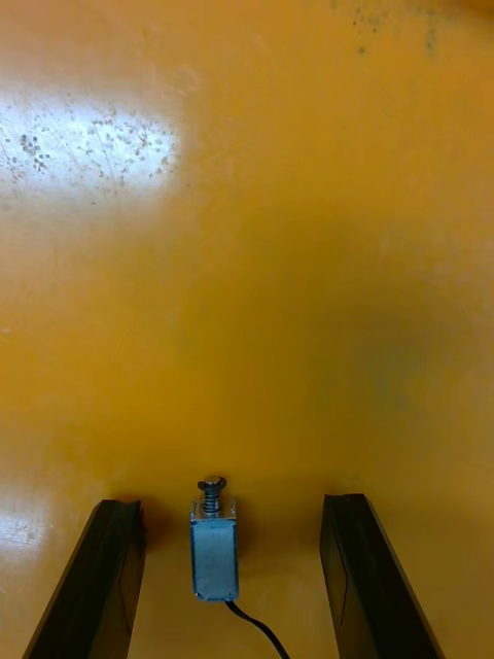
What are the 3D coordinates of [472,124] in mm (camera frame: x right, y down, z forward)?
(54, -45, 91)

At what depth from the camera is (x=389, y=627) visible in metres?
0.065

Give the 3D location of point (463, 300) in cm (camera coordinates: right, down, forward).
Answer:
(5.5, -0.5, 9.7)

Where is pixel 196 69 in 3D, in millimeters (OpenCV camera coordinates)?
(-9, -54, 87)

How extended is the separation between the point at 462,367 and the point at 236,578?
75 mm

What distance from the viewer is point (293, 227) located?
3.66 inches

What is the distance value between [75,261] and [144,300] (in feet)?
0.058

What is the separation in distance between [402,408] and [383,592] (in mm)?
42

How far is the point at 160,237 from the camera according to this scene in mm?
92

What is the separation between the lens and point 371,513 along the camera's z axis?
0.294 feet

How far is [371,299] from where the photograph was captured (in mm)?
96

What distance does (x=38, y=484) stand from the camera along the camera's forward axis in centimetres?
9.8

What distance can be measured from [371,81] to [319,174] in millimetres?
23

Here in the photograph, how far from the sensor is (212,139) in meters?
0.089

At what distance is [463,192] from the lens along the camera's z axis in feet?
0.306

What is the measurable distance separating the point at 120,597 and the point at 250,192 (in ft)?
0.291

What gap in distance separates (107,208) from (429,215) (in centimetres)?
7.4

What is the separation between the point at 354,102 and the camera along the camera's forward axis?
0.090 metres
